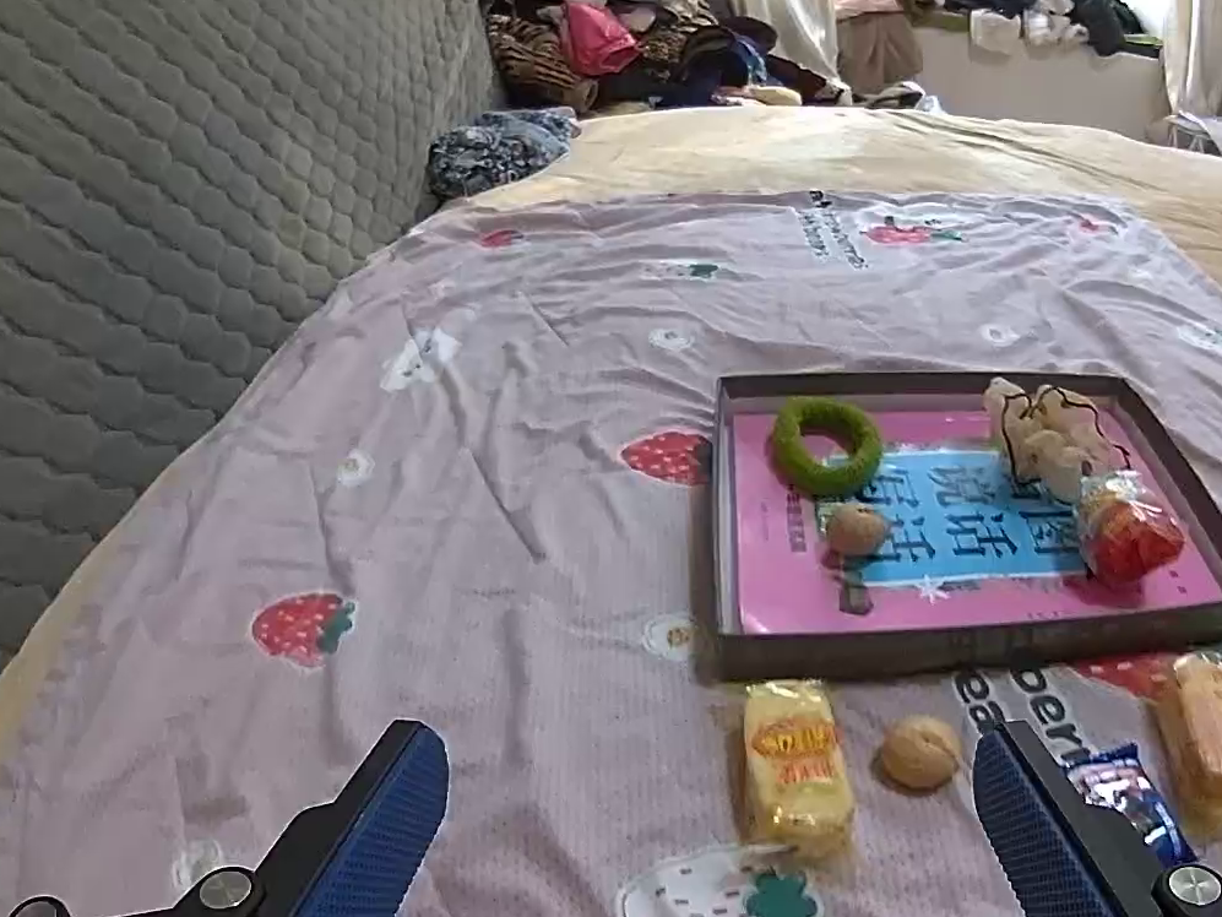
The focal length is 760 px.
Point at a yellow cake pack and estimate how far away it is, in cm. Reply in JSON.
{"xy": [792, 770], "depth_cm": 29.3}
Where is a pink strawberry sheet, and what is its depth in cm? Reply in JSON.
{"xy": [510, 467], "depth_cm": 49.7}
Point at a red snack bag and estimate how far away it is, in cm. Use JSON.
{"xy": [1131, 528], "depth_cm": 36.3}
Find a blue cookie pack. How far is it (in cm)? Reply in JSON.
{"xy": [1129, 788], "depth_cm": 27.0}
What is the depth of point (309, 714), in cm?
33.3
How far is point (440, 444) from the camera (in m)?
0.519
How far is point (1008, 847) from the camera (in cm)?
10.1
